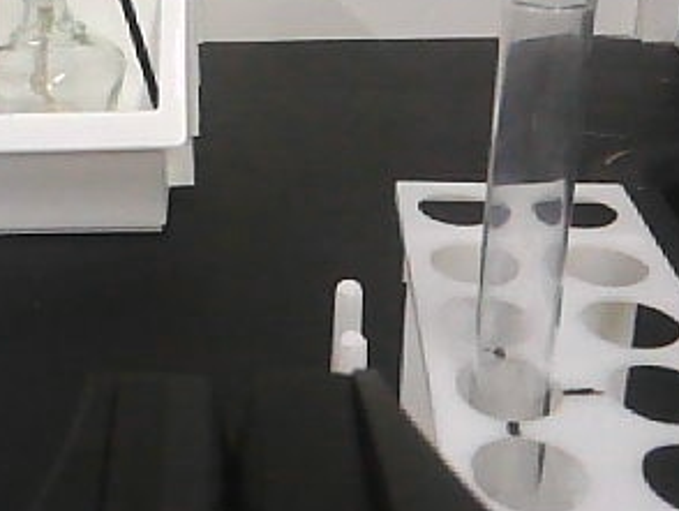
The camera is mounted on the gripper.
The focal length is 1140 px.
(1) How far away from the viewer does the surface at (456, 292) sit?
Solution: approx. 30 cm
(2) I'm trying to figure out if the surface at (412, 79) or the white rack located at (606, 468) is closer to the camera. Which?
Solution: the white rack located at (606, 468)
(3) Measure how far the surface at (135, 54) and the white rack located at (606, 468) are from each other.
Solution: approx. 40 cm
(4) Depth-wise, the surface at (271, 17) or the surface at (174, 135): which comes first?
Solution: the surface at (174, 135)
(5) What's the as-the-crow-flies distance from the surface at (174, 135) to the surface at (10, 408)?
Solution: approx. 13 cm
(6) which is nearer, the surface at (135, 54) or the surface at (77, 200)
Solution: the surface at (77, 200)
